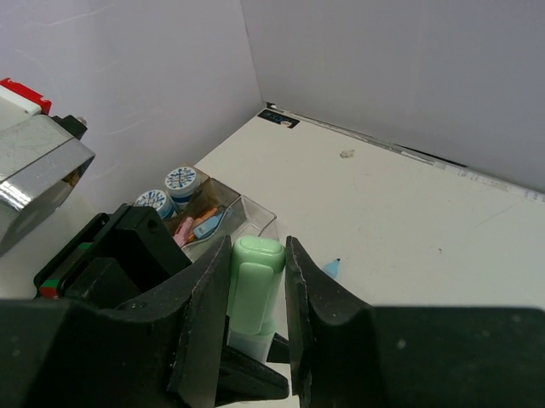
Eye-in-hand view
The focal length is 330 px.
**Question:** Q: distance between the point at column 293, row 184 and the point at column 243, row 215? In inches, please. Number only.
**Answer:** 4.8

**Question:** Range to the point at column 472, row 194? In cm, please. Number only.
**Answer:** 56.5

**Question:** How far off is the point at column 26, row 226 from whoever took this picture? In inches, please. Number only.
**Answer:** 4.8

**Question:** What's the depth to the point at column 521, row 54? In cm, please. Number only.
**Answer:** 45.7

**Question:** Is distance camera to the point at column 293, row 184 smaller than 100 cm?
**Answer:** yes

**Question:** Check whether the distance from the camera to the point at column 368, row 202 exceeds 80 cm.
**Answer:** no

